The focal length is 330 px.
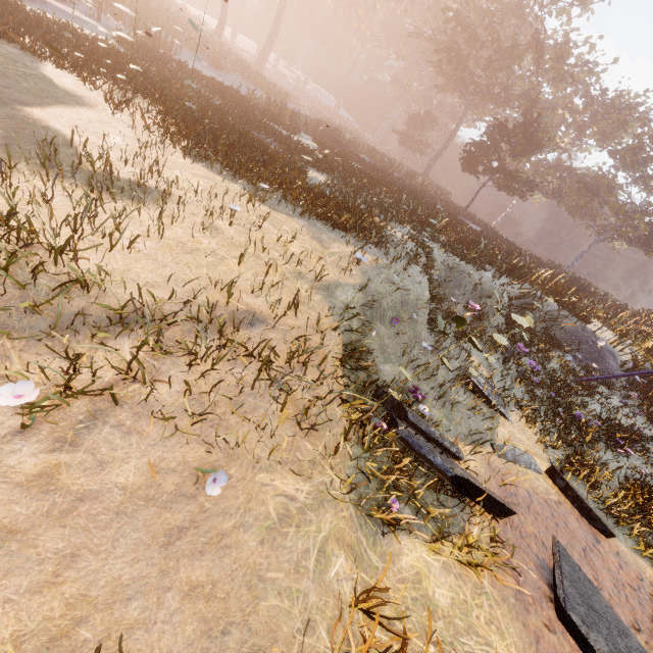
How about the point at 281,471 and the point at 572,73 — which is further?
the point at 572,73

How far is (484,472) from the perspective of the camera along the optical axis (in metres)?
5.09

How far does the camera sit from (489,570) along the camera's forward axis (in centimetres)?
362

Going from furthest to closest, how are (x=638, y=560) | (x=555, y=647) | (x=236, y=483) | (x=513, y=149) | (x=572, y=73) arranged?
1. (x=572, y=73)
2. (x=513, y=149)
3. (x=638, y=560)
4. (x=555, y=647)
5. (x=236, y=483)

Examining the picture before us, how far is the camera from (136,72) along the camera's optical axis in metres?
9.16

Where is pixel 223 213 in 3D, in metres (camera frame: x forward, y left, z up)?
(5.75, 1.81, 1.99)

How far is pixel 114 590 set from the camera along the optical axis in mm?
2131

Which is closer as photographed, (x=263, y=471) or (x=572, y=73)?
(x=263, y=471)

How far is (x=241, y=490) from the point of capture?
9.41ft

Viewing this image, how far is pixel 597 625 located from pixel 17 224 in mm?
7968

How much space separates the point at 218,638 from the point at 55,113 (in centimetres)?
817

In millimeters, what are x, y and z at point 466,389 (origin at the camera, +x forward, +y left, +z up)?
(6824, -2932, -1312)

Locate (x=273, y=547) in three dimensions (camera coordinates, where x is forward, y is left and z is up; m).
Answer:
(2.64, 0.42, -1.79)

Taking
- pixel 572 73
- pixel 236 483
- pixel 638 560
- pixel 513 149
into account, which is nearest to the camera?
pixel 236 483

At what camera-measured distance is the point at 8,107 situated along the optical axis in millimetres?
5418

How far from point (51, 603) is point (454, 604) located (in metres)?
3.43

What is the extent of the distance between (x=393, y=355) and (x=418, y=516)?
3.23 m

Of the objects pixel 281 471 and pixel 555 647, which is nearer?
pixel 281 471

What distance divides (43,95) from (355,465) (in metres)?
8.56

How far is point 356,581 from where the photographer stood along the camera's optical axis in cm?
282

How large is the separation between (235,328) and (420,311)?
15.9 ft

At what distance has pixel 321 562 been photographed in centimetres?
269

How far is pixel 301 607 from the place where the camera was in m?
2.42
